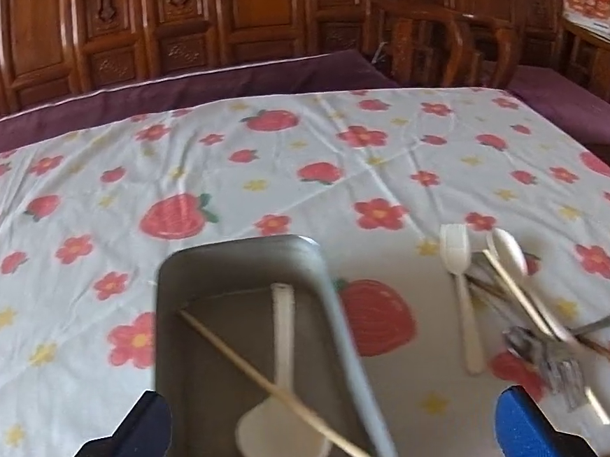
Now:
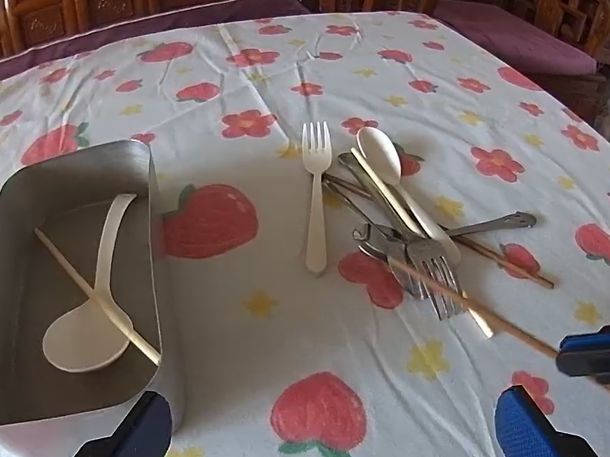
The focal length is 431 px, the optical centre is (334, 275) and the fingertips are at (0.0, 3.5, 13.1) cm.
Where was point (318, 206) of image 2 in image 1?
[468, 309]
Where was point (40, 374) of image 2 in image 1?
out of view
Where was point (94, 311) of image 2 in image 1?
[280, 409]
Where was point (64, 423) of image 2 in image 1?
out of view
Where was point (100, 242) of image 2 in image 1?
[274, 337]
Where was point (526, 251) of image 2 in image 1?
out of view
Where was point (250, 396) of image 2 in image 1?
out of view
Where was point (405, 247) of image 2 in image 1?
[543, 349]
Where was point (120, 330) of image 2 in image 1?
[319, 432]
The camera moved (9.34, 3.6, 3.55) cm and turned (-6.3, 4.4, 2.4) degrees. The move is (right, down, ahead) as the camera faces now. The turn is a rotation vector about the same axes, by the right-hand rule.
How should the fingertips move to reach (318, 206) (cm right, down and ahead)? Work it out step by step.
In image 1: (468, 309)
Lens distortion: small
Without the rotation = (468, 309) rotated by (6.3, -4.4, -2.4) degrees = (433, 256)
Shift in x = 433 - 318 = 115 px
Pixels from centre = 433 - 334 = 99 px
Depth = (focal length * move right - pixels from centre * move ahead) / shift = (431 * 9.34 - 99 * 3.55) / 115 = (4025.54 - 351.45) / 115 = 3674.09 / 115 = 31.9 cm
Right of the camera = (x - centre x) * depth / focal length = (318 - 334) * 31.9 / 431 = -1.2 cm
Down from the camera = (y - centre y) * depth / focal length = (206 - 275) * 31.9 / 431 = -5.1 cm
From the fingertips = (right, down, depth) - fingertips = (-1.2, -5.1, 31.9) - (0.0, 3.5, 13.1) = (-1.2, -8.6, 18.8) cm
Between the fingers? no
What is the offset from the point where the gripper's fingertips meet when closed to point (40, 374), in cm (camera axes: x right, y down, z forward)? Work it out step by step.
In image 1: out of view, so can't triangulate
Depth by eye ~ 21.3 cm
Right of the camera ~ -17.9 cm
Down from the camera ~ 6.0 cm
From the fingertips = (right, down, depth) - fingertips = (-17.9, 6.0, 21.3) - (0.0, 3.5, 13.1) = (-17.9, 2.5, 8.2) cm
Between the fingers? no
